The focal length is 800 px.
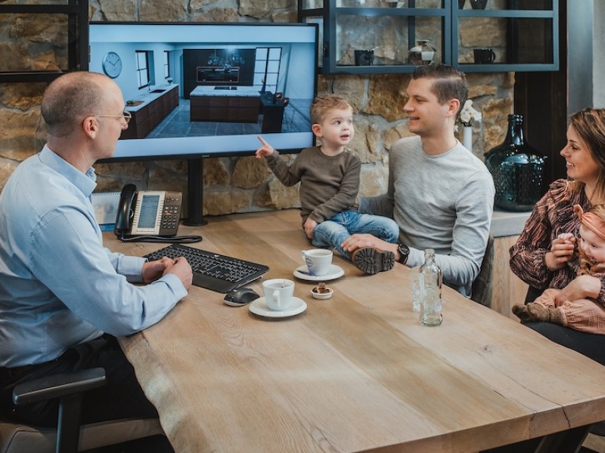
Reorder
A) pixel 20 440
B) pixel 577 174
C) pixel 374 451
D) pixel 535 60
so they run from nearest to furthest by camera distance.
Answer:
1. pixel 374 451
2. pixel 20 440
3. pixel 577 174
4. pixel 535 60

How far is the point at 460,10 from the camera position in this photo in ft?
11.4

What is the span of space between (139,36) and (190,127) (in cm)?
40

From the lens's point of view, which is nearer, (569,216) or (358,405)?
(358,405)

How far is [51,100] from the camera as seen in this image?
2.08 metres

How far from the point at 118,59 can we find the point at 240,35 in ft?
1.61

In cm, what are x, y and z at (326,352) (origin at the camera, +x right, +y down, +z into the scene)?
(5, 28, 174)

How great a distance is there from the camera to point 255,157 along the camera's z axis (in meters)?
3.52

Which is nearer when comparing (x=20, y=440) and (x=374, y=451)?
(x=374, y=451)

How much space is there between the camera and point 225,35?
3118 millimetres

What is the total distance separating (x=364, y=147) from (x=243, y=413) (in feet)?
7.71

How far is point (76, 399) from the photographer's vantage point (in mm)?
1786

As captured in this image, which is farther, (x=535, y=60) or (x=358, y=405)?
(x=535, y=60)

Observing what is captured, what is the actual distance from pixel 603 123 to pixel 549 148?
62.4 inches

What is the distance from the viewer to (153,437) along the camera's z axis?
250cm

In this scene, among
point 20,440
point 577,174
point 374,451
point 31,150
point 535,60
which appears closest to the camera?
point 374,451

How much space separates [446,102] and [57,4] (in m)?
1.46

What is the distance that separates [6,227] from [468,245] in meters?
1.42

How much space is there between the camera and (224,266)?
242 cm

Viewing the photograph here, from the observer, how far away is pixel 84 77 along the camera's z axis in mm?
2130

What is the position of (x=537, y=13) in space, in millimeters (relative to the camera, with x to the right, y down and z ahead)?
(1062, -967, 3616)

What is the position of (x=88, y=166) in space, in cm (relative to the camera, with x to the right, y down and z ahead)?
(-58, -16, 216)

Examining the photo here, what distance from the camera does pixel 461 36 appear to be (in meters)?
3.69
